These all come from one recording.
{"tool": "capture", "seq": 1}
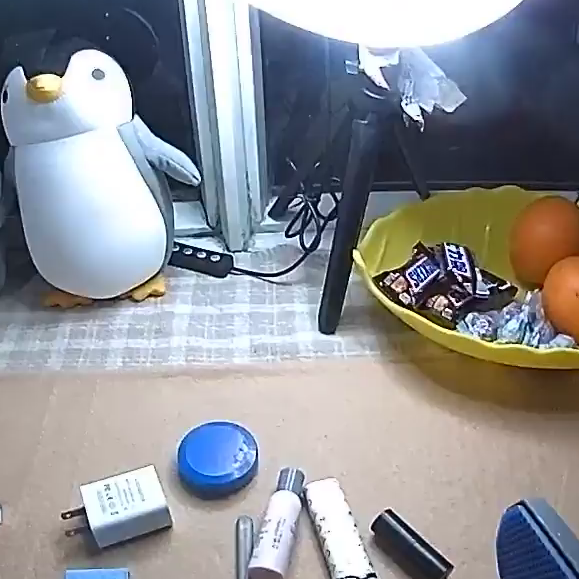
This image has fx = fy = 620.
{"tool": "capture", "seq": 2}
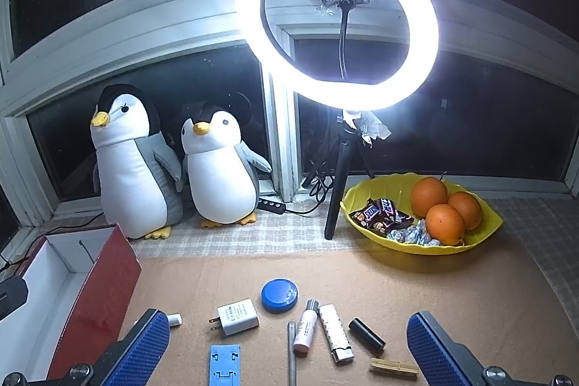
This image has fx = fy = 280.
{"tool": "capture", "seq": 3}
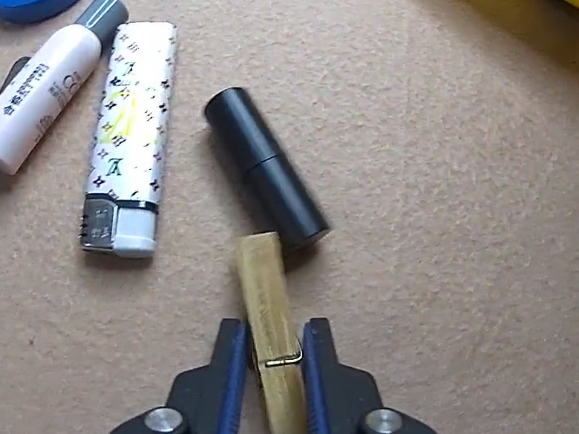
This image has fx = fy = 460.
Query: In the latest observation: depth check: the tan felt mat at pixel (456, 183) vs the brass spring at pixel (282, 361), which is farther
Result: The tan felt mat.
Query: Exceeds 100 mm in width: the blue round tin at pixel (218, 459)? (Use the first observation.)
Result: No.
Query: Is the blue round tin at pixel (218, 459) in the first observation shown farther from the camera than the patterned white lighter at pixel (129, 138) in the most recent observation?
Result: Yes.
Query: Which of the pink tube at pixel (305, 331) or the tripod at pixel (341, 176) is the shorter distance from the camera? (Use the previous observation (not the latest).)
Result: The pink tube.
